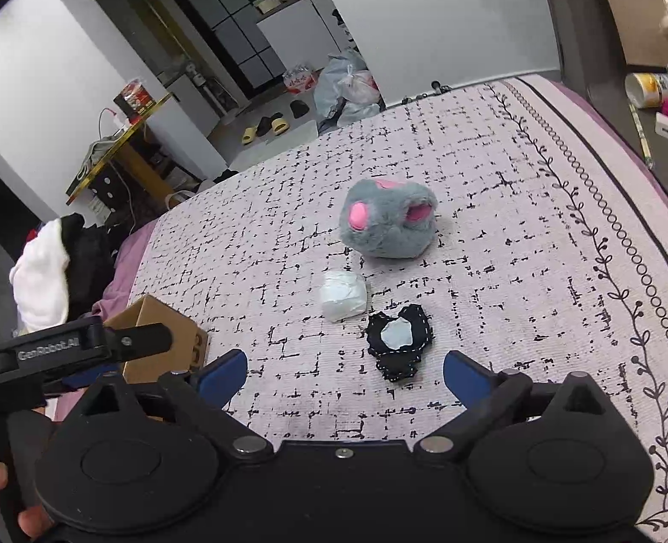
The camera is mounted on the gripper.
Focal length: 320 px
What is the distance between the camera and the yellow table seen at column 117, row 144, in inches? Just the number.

28.1

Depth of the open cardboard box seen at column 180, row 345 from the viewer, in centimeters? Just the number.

31.4

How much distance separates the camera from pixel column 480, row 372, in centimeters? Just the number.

9.4

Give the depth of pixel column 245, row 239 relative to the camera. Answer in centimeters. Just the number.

47.4

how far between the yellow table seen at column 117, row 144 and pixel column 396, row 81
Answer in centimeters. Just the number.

116.8

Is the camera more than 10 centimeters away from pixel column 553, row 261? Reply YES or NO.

YES.

